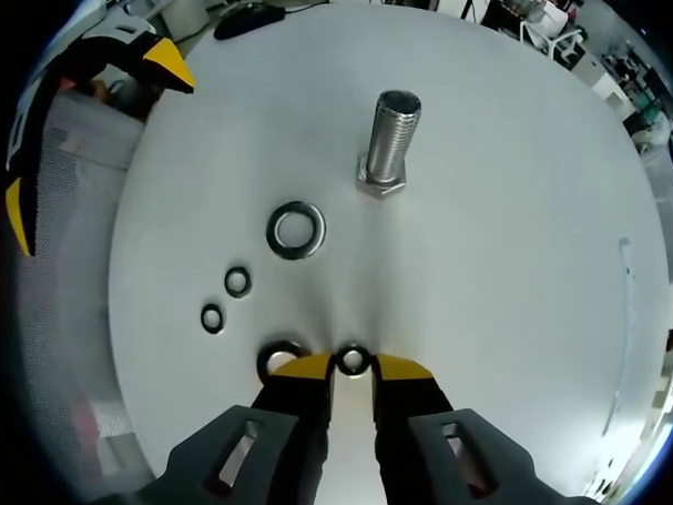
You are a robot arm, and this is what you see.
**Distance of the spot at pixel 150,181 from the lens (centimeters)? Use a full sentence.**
From the viewpoint of this photo, the spot at pixel 150,181 is 15.2cm away.

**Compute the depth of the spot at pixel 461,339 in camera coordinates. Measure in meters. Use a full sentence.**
The range from the camera to the spot at pixel 461,339 is 0.120m.

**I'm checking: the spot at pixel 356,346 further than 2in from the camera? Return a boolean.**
true

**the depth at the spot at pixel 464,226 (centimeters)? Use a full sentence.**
Along the camera's viewing axis, the spot at pixel 464,226 is 13.4cm out.

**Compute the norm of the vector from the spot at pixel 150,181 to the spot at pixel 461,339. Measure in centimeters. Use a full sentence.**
As the crow flies, the spot at pixel 150,181 to the spot at pixel 461,339 is 26.6cm.

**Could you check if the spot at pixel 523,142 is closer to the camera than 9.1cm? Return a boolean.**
false

